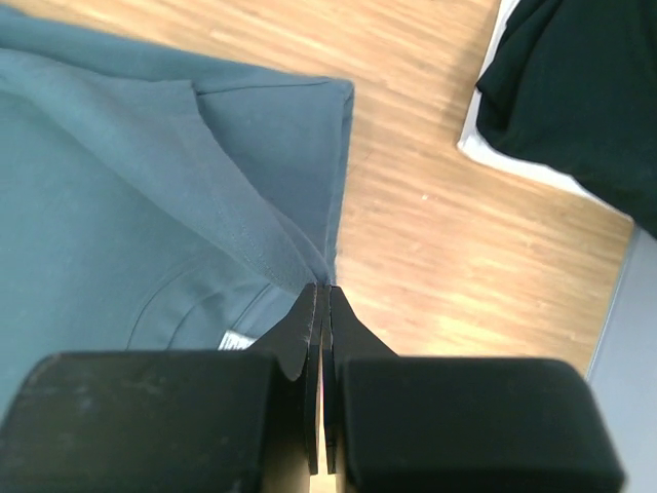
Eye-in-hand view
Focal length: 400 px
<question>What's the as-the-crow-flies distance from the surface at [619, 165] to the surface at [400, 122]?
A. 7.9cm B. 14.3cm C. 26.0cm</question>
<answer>B</answer>
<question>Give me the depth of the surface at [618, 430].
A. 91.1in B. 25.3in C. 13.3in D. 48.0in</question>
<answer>C</answer>
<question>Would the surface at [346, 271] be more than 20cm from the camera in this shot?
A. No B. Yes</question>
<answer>B</answer>
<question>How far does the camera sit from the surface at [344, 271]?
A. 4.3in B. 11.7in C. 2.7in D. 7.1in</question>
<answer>B</answer>
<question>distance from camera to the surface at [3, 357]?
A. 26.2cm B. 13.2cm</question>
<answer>A</answer>
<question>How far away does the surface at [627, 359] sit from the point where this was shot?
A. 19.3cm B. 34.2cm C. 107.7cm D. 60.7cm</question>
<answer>B</answer>
